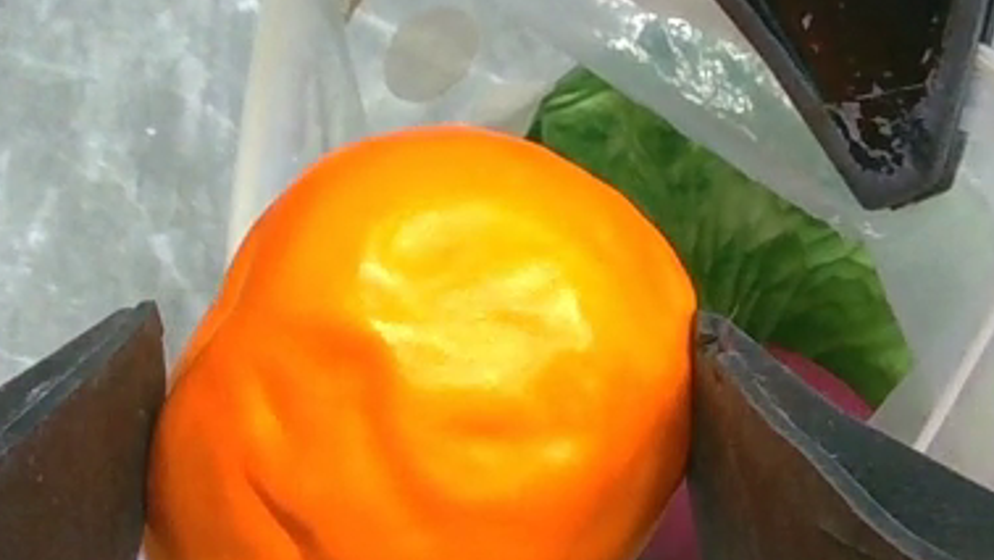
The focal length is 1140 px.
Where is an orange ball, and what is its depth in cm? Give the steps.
Position in the image: (422, 416)
Opposite edges: (204, 318), (644, 545)
Apparent size = sqrt((644 - 204)^2 + (545 - 318)^2) = 495 px
Real size ≈ 5.7 cm
Depth = focal length * real size / apparent size = 1140 * 5.7 / 495 = 13.1 cm
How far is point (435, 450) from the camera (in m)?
0.12
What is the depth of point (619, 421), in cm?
12.5
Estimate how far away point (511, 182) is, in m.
0.14
